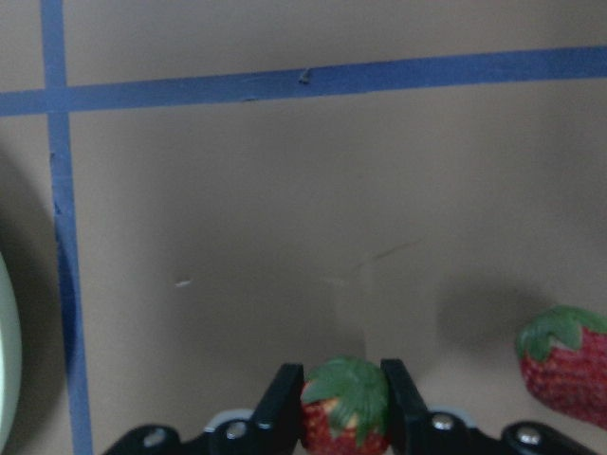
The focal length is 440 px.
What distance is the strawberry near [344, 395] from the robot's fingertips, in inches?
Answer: 0.9
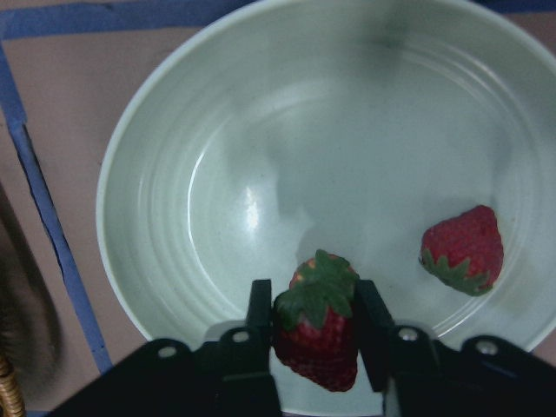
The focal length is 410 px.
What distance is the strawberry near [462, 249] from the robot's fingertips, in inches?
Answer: 2.4
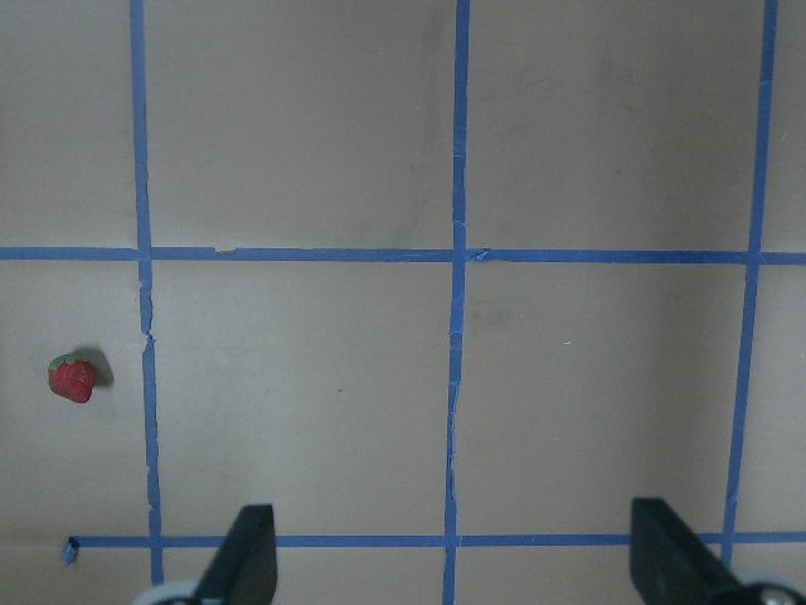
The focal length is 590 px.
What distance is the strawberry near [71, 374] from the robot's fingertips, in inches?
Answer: 14.7
